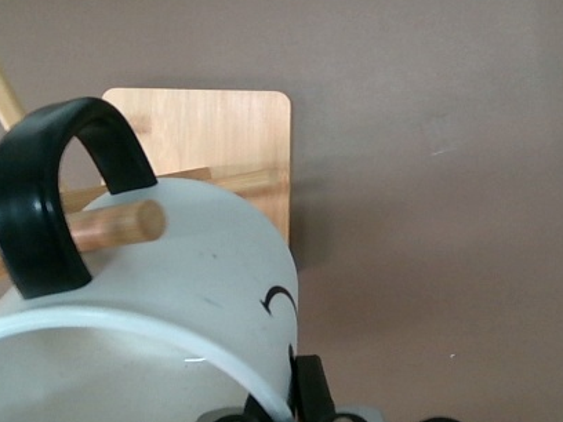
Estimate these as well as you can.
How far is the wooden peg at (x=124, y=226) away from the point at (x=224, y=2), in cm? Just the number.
35.5
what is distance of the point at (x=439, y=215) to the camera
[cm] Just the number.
44.5
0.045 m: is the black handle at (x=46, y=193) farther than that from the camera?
yes
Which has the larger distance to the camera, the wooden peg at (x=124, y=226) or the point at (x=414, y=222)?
point at (x=414, y=222)
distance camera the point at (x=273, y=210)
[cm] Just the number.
45.2
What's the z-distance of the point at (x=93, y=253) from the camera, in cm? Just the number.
13.7
